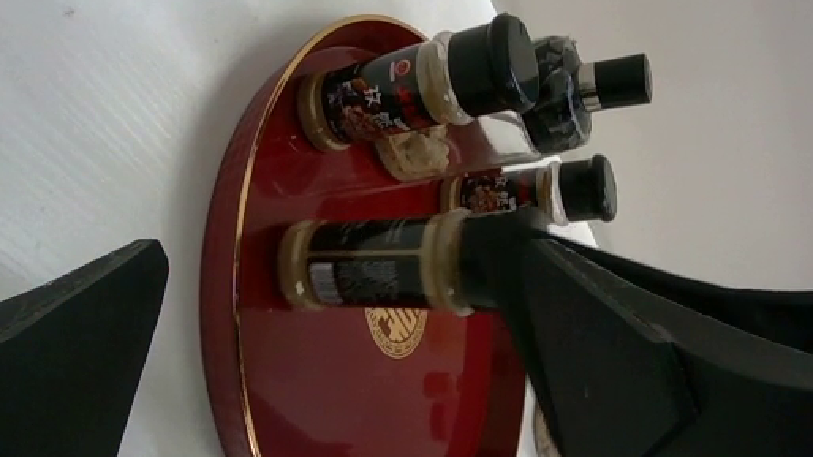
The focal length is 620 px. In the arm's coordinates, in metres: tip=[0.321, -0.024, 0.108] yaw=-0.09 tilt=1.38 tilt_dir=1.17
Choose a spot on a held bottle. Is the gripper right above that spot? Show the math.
Held bottle: pixel (374, 260)
Where the gripper would land: (97, 285)
Offset right in the image ≈ 0.070 m
Offset up in the image ≈ 0.014 m
Image right, in the arm's axes = (cos(yaw), sin(yaw)) = (cos(-0.09), sin(-0.09)) = (0.996, -0.090)
Image up, in the arm's axes = (-sin(yaw), cos(yaw)) = (0.090, 0.996)
Move = offset right * image right + offset up * image up = 0.070 * (0.996, -0.090) + 0.014 * (0.090, 0.996) = (0.071, 0.008) m
Goal = tip + move = (0.321, -0.024) + (0.071, 0.008) = (0.392, -0.016) m
Length of the move = sqrt(0.071^2 + 0.008^2) = 0.071 m
Lined up (within 0.02 m)? 0.071 >= 0.02, so no
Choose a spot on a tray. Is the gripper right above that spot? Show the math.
Tray: pixel (342, 429)
Where the gripper would land: (97, 285)
Offset right in the image ≈ 0.136 m
Offset up in the image ≈ -0.049 m
Image right, in the arm's axes = (cos(yaw), sin(yaw)) = (cos(-0.09), sin(-0.09)) = (0.996, -0.090)
Image up, in the arm's axes = (-sin(yaw), cos(yaw)) = (0.090, 0.996)
Move = offset right * image right + offset up * image up = 0.136 * (0.996, -0.090) + (-0.049) * (0.090, 0.996) = (0.131, -0.061) m
Goal = tip + move = (0.321, -0.024) + (0.131, -0.061) = (0.452, -0.085) m
Length of the move = sqrt(0.131^2 + (-0.061)^2) = 0.145 m
Lined up (within 0.02 m)? 0.145 >= 0.02, so no
